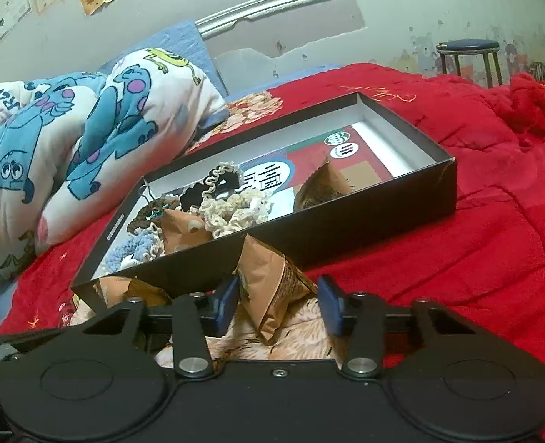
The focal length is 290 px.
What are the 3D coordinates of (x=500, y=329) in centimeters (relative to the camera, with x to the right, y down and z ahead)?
(10.5, 5.1, 9.4)

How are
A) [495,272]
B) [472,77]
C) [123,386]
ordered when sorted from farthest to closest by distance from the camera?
[472,77]
[495,272]
[123,386]

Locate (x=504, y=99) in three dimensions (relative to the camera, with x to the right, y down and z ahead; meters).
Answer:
(0.272, -0.141, 0.230)

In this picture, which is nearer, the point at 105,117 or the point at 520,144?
the point at 520,144

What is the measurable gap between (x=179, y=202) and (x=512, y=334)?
303 mm

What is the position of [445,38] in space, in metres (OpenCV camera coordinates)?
(0.924, -0.974, 1.093)

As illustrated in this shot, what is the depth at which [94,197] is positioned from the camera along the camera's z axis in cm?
42.8

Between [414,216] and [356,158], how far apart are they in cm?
11.2

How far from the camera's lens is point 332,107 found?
0.328 m

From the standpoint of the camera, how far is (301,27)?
1037 millimetres

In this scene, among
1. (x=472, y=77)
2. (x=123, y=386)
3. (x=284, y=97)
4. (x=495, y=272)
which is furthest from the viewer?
(x=472, y=77)

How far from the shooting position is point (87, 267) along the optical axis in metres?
0.242

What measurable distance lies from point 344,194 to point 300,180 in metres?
0.100

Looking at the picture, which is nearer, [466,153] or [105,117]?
[466,153]

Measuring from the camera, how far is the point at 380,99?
1.201 feet

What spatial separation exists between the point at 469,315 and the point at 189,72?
0.638 m

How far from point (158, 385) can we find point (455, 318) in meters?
0.082

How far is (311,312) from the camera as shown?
0.507ft

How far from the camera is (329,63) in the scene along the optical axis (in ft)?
3.707

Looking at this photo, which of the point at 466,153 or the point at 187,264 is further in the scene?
the point at 466,153

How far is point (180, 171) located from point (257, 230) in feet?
0.812

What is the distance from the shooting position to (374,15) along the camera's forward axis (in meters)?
1.025

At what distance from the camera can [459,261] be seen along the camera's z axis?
0.133 metres
